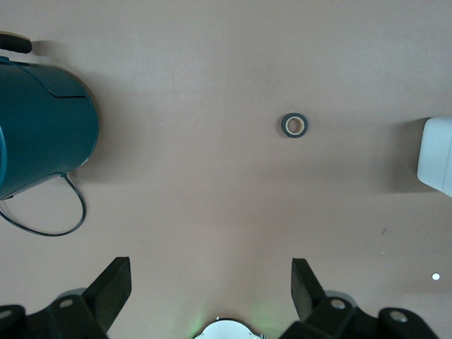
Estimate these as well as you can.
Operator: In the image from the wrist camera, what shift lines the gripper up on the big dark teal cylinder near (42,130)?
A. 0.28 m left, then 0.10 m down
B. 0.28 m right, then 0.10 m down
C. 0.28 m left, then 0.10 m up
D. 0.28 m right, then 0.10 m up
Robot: C
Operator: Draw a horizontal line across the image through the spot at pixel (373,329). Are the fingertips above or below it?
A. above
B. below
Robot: A
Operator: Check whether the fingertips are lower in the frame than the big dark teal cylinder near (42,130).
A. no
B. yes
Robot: B
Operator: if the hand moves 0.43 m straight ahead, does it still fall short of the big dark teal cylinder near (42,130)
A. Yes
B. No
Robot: B
